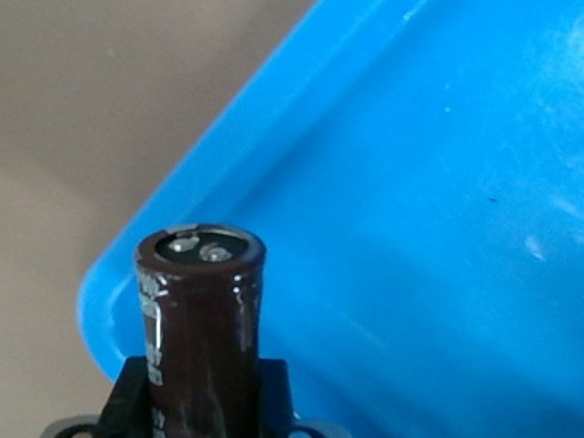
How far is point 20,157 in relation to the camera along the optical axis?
0.23 m

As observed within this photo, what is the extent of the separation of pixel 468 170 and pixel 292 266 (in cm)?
7.1

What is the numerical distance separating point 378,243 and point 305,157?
40 millimetres

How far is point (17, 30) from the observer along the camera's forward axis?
0.697ft

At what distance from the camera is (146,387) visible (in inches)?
5.87

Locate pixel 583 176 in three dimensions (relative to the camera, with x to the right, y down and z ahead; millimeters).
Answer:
(91, -14, 195)

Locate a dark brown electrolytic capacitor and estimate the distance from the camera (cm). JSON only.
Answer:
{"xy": [201, 361], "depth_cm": 13.1}

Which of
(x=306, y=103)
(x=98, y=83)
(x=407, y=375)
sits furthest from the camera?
(x=407, y=375)

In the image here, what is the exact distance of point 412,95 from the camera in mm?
194

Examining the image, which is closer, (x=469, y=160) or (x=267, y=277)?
(x=469, y=160)

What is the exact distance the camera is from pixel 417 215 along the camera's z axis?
0.690ft

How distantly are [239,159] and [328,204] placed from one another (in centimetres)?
4.5

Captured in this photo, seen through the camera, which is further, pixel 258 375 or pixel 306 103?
pixel 306 103

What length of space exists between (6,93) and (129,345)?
0.11 meters

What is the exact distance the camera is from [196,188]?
7.40 inches

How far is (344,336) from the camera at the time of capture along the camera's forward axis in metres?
0.23

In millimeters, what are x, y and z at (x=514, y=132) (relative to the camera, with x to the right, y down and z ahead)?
(69, -27, 193)

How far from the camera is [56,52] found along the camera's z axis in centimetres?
21.3
